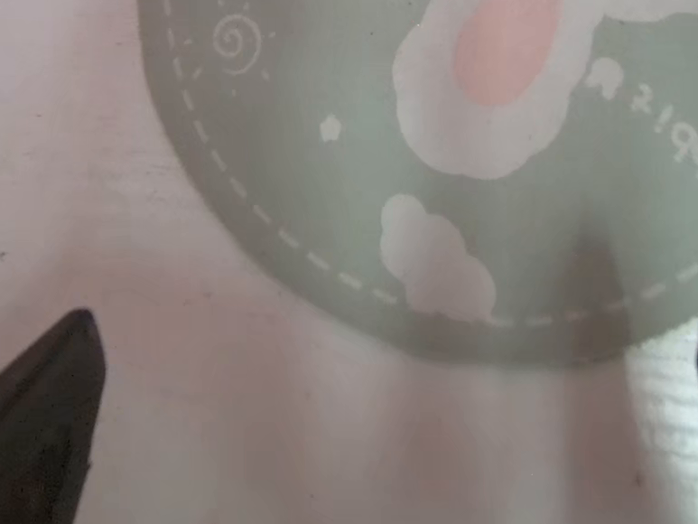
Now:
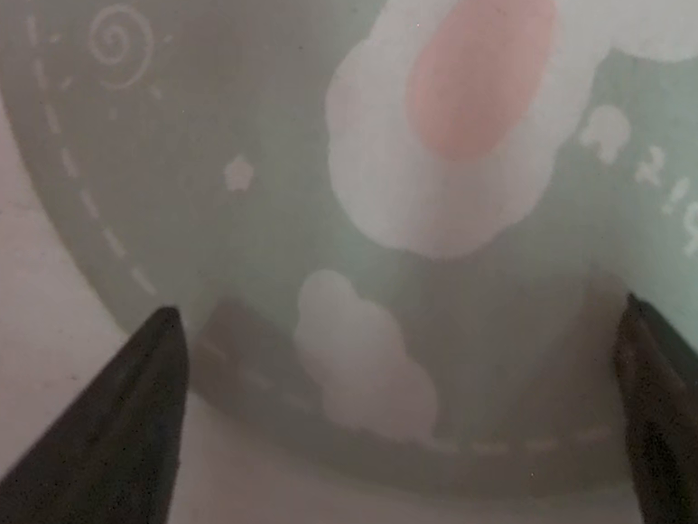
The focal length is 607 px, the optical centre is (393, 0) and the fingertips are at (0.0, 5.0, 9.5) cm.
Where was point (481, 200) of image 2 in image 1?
[516, 134]
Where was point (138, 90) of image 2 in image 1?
[252, 74]
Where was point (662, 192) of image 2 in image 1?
[652, 117]
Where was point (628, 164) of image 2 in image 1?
[625, 99]
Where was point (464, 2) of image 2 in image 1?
out of view
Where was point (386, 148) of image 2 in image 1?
[440, 101]
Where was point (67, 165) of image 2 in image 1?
[199, 133]
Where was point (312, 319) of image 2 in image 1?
[393, 232]
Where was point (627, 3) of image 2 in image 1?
out of view
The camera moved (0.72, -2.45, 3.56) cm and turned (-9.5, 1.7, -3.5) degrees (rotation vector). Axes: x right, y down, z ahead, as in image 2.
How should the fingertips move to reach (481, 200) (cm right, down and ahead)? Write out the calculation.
Same point in image 1: (516, 134)
Lens distortion: small
Without the rotation = (516, 134) rotated by (9.5, -1.7, 3.5) degrees = (490, 37)
Parallax in y = 37 - 200 = -163 px
Pixels from centre = 37 - 0 = 37 px
Depth = (focal length * move down - pixels from centre * move ahead) / parallax = (607 * (-2.45) - 37 * 3.56) / (-163) = (-1487.15 - 131.72) / (-163) = -1618.87 / (-163) = 9.9 cm
Right of the camera: about 1.4 cm
Down from the camera: about 3.1 cm
Offset = (right, down, depth) - fingertips = (1.4, 3.1, 9.9) - (0.0, 5.0, 9.5) = (1.4, -1.9, 0.4) cm
Would closing now pinch that exact spot? maybe
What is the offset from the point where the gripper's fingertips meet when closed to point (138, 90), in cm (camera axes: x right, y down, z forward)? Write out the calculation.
Same point in image 1: (252, 74)
Lens distortion: small
Without the rotation = (252, 74) rotated by (9.5, -1.7, 3.5) degrees = (232, -36)
Parallax in y = -36 - 90 = -126 px
Pixels from centre = -36 - 0 = -36 px
Depth = (focal length * move down - pixels from centre * move ahead) / parallax = (607 * (-2.45) - (-36) * 3.56) / (-126) = (-1487.15 - (-128.16)) / (-126) = -1358.99 / (-126) = 10.8 cm
Right of the camera = (x - centre x) * depth / focal length = (138 - 393) * 10.8 / 607 = -4.5 cm
Down from the camera = (y - centre y) * depth / focal length = (90 - 0) * 10.8 / 607 = 1.6 cm
Offset = (right, down, depth) - fingertips = (-4.5, 1.6, 10.8) - (0.0, 5.0, 9.5) = (-4.5, -3.4, 1.3) cm
Would closing now pinch that exact spot? no
